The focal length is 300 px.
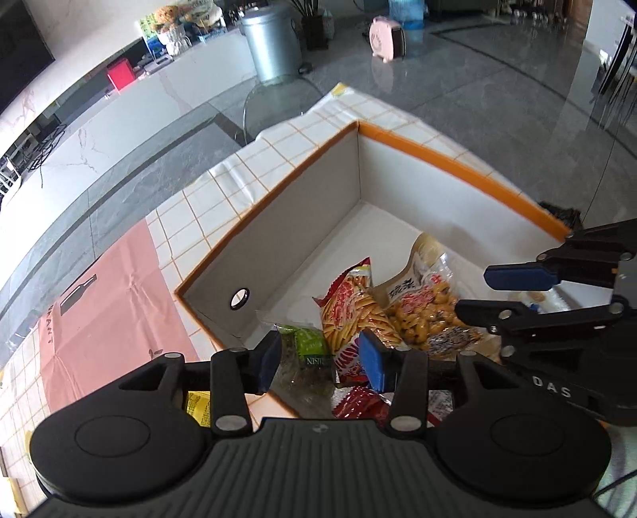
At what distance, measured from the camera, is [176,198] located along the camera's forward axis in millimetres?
386

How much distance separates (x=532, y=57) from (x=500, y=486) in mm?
2534

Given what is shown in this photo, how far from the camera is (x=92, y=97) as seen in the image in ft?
3.458

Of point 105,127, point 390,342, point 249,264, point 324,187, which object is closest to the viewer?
point 390,342

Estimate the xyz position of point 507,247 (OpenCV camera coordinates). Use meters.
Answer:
(0.169, -0.017, 0.231)

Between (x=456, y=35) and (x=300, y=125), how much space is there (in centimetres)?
205.1

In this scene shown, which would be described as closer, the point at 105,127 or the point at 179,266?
the point at 179,266

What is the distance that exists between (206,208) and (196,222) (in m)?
0.024

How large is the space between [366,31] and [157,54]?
51.04 inches

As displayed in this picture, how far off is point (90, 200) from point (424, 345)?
1530 millimetres

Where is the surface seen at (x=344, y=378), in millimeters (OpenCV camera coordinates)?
(20, 92, 231)

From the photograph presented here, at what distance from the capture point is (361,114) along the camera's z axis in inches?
16.54

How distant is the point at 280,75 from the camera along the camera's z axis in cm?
126.3

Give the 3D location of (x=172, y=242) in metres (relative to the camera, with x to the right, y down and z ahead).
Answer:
(-0.189, -0.030, 0.348)

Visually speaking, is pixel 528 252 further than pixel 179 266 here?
No

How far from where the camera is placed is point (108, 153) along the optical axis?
1.132 m

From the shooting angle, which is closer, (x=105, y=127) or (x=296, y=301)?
(x=296, y=301)

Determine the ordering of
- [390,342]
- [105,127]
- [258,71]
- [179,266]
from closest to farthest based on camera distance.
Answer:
[390,342] < [179,266] < [105,127] < [258,71]

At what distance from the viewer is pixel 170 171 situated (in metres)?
1.064

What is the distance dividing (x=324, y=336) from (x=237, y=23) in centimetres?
164.5

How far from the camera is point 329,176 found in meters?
0.262

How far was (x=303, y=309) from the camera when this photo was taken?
28.6 centimetres

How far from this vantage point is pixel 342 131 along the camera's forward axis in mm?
235
